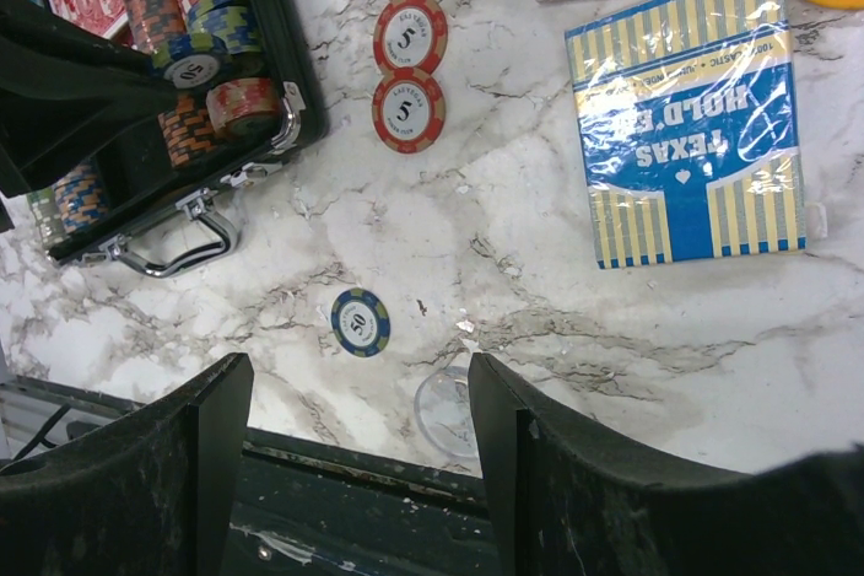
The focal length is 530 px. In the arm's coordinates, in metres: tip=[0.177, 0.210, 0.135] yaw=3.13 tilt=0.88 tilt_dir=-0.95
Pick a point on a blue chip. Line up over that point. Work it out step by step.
Blue chip: at (361, 324)
Spot straight below the gripper: (524, 293)
Error right in the picture ≈ -0.094 m
Error up in the picture ≈ -0.027 m
Picture right, in the arm's axes = (cos(yaw), sin(yaw)) = (cos(3.13), sin(3.13)) = (-1.000, 0.012)
Picture up, in the arm's axes = (-sin(yaw), cos(yaw)) = (-0.012, -1.000)
Move = error right × picture right + error up × picture up = -0.094 × (-1.000, 0.012) + (-0.027) × (-0.012, -1.000) = (0.094, 0.026) m
New position = tip + move = (0.177, 0.210) + (0.094, 0.026) = (0.271, 0.236) m
Length of the move = √(0.094² + 0.026²) = 0.098 m
Already lined up (within 0.02 m)? 0.098 ≥ 0.02, so no
